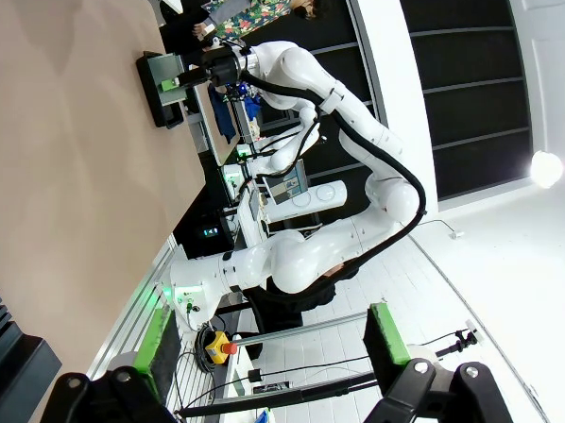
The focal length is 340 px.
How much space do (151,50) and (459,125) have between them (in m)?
4.969

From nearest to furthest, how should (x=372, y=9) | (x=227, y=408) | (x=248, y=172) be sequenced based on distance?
(x=227, y=408) → (x=248, y=172) → (x=372, y=9)

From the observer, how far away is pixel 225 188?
1.914 metres

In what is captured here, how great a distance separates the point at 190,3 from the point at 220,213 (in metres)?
3.414

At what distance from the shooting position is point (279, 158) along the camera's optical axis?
75.65 inches

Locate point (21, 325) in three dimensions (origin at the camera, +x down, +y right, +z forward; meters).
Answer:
(0.102, -0.235, 0.232)

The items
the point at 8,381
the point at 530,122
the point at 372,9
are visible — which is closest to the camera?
the point at 8,381

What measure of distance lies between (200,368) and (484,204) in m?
5.170

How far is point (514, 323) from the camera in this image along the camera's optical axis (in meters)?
2.573

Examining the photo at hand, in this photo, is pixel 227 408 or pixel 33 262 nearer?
pixel 33 262

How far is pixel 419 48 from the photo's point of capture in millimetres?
4210

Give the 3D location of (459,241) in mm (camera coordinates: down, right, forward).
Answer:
(383, 2341, 4099)

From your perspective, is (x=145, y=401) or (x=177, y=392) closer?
(x=145, y=401)

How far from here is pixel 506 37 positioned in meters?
4.153

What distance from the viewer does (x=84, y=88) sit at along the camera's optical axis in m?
0.435

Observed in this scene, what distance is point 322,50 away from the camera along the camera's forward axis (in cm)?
427.7

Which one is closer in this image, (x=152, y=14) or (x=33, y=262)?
(x=33, y=262)

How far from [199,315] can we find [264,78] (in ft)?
2.167

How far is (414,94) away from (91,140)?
4.656 m

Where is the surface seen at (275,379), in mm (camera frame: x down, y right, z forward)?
(1608, -62, 3018)

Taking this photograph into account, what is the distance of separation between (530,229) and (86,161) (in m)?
4.955

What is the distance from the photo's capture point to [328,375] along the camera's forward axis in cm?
290.1

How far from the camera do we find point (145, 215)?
562 mm
